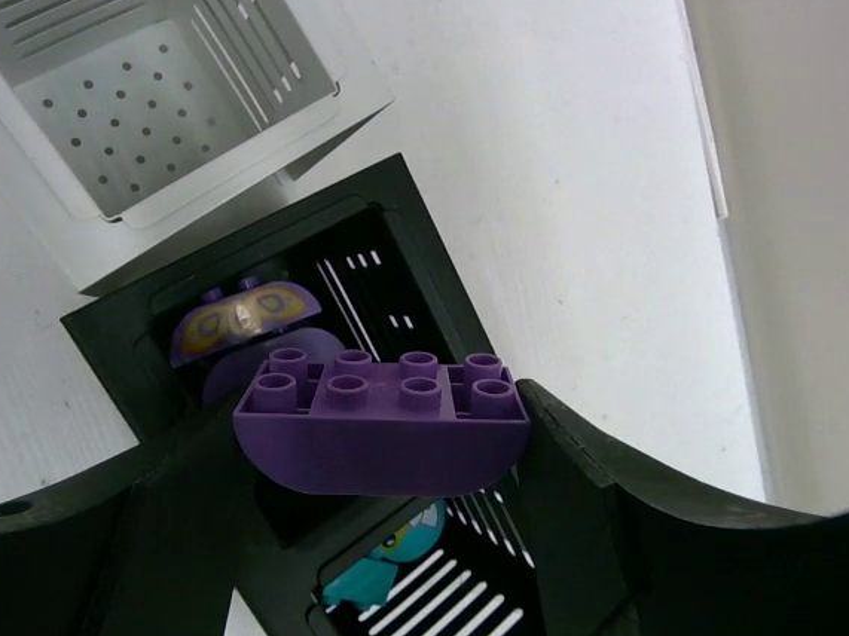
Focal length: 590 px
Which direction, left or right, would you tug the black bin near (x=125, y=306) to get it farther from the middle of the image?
Left
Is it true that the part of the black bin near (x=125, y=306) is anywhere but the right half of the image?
Yes
